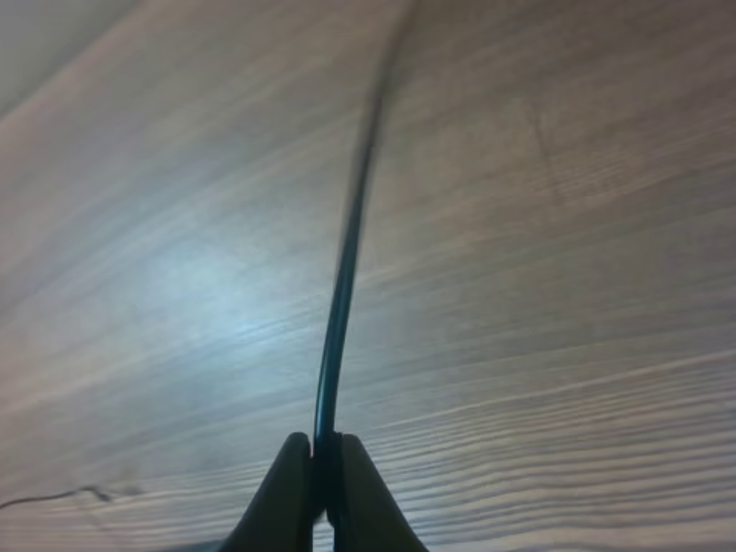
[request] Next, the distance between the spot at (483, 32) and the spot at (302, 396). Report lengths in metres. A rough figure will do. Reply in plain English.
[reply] Around 0.35 meters, point to point.
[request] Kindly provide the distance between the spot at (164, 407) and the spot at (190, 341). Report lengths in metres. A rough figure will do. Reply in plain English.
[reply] About 0.08 meters, straight-line.
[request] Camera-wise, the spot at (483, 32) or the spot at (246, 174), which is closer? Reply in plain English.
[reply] The spot at (483, 32) is nearer.
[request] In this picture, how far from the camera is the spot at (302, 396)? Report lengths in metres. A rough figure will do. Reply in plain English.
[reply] I'd estimate 0.46 meters.
